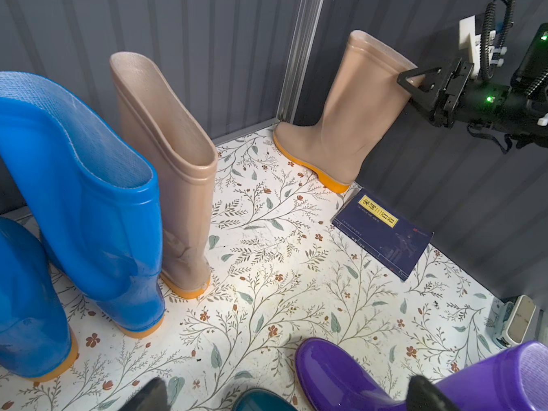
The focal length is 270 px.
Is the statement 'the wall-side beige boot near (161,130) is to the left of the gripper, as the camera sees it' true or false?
True
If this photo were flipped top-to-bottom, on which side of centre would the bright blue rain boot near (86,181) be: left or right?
Left
